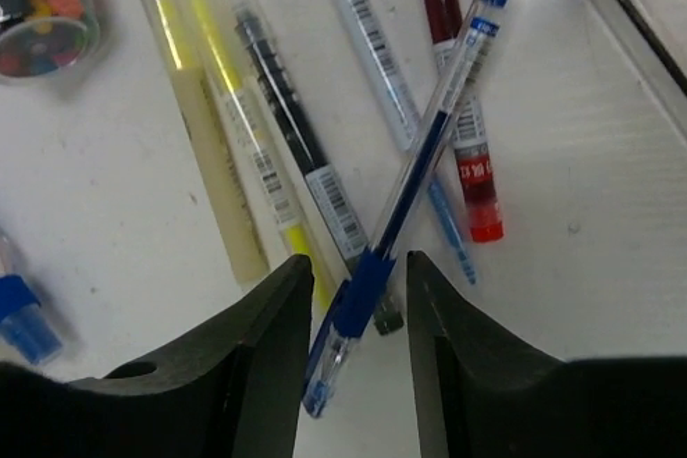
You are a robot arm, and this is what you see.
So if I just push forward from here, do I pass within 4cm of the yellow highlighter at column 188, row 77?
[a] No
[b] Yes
[a] No

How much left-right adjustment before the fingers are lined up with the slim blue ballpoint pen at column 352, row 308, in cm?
left: 0.3cm

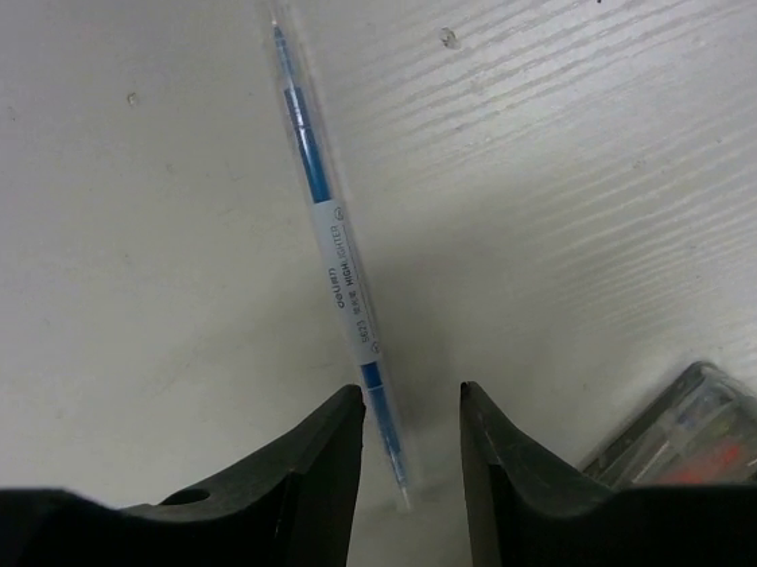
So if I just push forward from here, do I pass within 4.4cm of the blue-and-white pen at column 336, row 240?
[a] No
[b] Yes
[b] Yes

